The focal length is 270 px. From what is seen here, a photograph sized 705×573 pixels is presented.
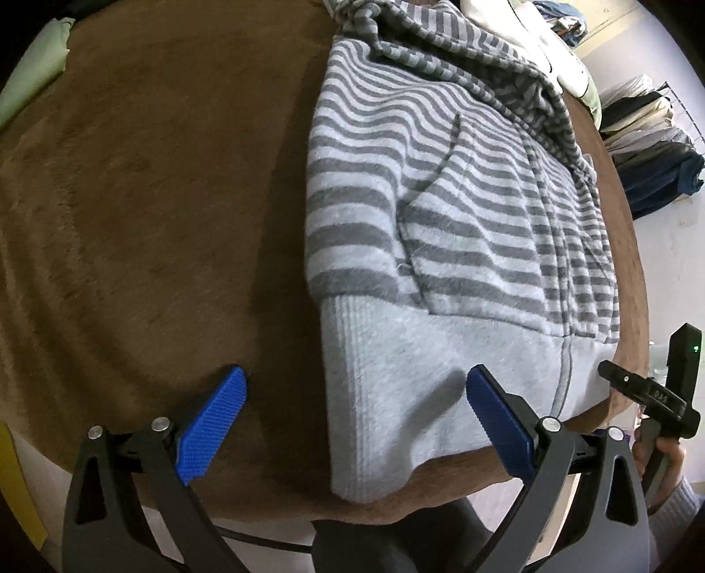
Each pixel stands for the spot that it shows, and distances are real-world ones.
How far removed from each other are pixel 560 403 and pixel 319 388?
153 mm

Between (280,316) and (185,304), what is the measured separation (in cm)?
4.3

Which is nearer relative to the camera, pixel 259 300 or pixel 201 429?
pixel 201 429

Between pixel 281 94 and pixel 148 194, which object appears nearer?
pixel 148 194

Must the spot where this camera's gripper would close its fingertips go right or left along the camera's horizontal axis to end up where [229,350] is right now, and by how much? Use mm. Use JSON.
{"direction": "left", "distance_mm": 52}

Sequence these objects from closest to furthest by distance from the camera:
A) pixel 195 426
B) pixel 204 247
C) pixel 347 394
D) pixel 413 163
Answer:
pixel 195 426, pixel 347 394, pixel 204 247, pixel 413 163

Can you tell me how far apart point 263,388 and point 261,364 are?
10 millimetres

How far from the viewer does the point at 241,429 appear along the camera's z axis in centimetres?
9.8

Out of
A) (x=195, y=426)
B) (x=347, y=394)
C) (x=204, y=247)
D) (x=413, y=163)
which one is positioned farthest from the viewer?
(x=413, y=163)

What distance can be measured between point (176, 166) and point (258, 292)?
81 millimetres

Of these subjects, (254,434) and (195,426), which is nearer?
(195,426)

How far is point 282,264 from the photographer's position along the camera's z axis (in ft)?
0.390

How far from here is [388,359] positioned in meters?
0.093

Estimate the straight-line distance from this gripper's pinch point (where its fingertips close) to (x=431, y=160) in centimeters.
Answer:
11.9

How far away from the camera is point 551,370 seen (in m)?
0.130

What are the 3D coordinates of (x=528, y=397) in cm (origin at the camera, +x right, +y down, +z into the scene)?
(9.9, 6.0, 12.1)

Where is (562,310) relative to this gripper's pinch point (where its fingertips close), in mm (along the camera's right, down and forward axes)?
(147, -21, 17)

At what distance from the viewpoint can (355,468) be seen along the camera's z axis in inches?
3.18

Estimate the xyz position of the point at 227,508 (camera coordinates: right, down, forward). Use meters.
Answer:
(-0.058, 0.100, 0.084)

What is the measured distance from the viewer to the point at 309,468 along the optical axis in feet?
0.338

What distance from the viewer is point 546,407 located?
124mm

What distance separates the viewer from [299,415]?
0.354ft

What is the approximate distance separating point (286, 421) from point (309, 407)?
12 millimetres

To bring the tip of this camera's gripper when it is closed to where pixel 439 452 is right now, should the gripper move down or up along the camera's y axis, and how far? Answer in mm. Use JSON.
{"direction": "down", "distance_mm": 36}

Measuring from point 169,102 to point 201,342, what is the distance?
0.146 metres

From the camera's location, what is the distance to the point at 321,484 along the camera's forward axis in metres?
0.103

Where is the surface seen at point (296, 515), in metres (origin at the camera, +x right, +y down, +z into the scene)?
(-0.028, 0.108, 0.095)
